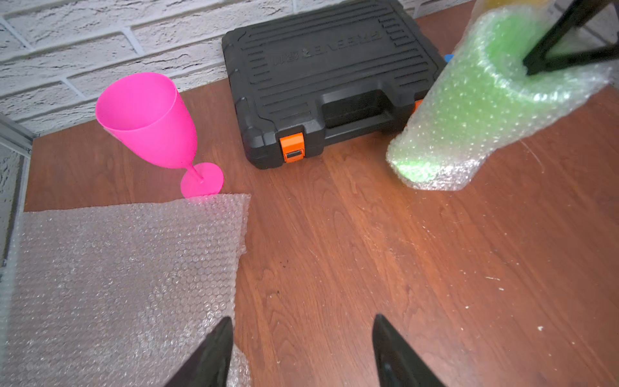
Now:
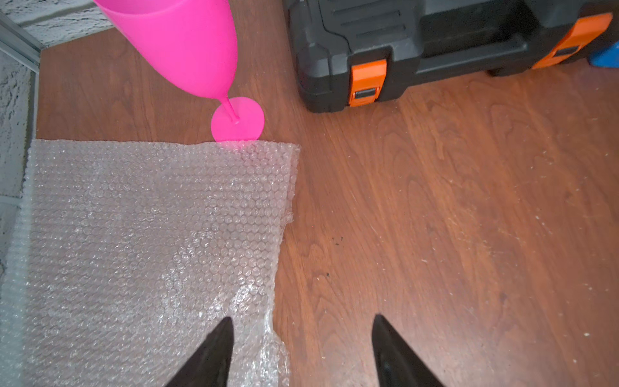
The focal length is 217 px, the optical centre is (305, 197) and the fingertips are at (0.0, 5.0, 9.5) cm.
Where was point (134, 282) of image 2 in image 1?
[112, 324]
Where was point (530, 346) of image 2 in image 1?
[431, 323]
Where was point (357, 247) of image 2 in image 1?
[299, 267]
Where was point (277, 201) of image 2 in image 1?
[234, 238]
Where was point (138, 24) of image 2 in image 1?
[128, 134]
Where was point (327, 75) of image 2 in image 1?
[262, 146]
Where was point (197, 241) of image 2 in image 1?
[169, 280]
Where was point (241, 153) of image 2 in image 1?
[205, 205]
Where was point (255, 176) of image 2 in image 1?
[216, 221]
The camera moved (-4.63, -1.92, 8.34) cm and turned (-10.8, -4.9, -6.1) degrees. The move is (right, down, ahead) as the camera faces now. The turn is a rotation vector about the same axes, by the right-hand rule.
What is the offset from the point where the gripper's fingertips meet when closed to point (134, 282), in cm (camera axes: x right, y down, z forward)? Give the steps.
Match in image 1: (112, 324)
Lens distortion: small, but non-square pixels can throw off triangulation
Estimated depth ≈ 25.6 cm
Right of the camera ≈ -20.1 cm
Down from the camera ≈ 9.3 cm
From the fingertips = (right, down, depth) − fingertips = (-20.1, 9.3, 25.6) − (0.0, 5.0, 9.5) = (-20.1, 4.3, 16.1) cm
If I closed now, would that point be between the fingertips? no
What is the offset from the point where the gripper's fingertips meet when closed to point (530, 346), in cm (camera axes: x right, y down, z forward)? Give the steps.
Match in image 1: (431, 323)
Lens distortion: small
Without the rotation = (431, 323) rotated by (10.8, 4.9, 6.1) degrees = (432, 290)
Disparity in x = 432 − 530 = -98 px
Pixels from centre = 432 − 305 = 127 px
Depth = (focal length × move right − pixels from centre × move ahead) ÷ disparity = (217 × (-4.63) − 127 × 8.34) ÷ (-98) = (-1004.71 − 1059.18) ÷ (-98) = -2063.89 ÷ (-98) = 21.1 cm
Right of the camera ≈ 22.0 cm
Down from the camera ≈ 13.6 cm
From the fingertips = (right, down, depth) − fingertips = (22.0, 13.6, 21.1) − (0.0, 5.0, 9.5) = (22.0, 8.6, 11.6) cm
If I closed now, would that point be between the fingertips? no
